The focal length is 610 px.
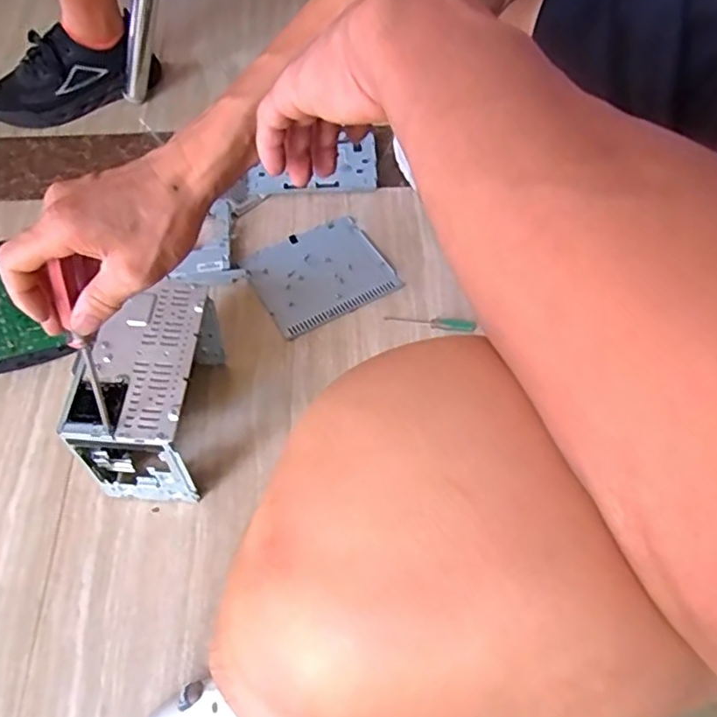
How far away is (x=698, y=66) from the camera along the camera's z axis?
0.394m

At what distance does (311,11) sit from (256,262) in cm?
49.1

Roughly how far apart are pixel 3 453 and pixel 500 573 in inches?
27.77

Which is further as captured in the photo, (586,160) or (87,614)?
(87,614)

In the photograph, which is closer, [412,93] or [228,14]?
[412,93]

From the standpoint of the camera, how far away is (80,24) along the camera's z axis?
935mm

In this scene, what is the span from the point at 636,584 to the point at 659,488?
0.078 ft

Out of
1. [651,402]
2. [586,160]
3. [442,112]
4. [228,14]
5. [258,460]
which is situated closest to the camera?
[651,402]

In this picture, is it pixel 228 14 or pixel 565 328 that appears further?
pixel 228 14

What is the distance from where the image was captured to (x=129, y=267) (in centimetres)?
37.3

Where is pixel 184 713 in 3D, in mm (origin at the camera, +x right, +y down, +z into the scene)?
(-140, 286, 487)

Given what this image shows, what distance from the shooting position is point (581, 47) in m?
0.398

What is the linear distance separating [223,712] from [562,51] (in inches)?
21.52

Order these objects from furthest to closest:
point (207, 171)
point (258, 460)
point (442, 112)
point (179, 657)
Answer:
point (258, 460) > point (179, 657) > point (207, 171) > point (442, 112)

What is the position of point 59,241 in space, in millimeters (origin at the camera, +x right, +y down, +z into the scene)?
(-177, -70, 360)

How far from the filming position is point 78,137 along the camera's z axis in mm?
989

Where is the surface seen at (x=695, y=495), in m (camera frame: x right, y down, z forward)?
(0.062, 0.025, 0.110)

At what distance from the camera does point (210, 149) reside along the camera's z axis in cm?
37.6

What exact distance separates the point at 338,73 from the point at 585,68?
22.1 centimetres

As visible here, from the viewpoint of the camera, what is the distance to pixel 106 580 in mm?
608

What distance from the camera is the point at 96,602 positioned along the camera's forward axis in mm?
595

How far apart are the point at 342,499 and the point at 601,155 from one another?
9.9cm

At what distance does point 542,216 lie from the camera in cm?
14.0
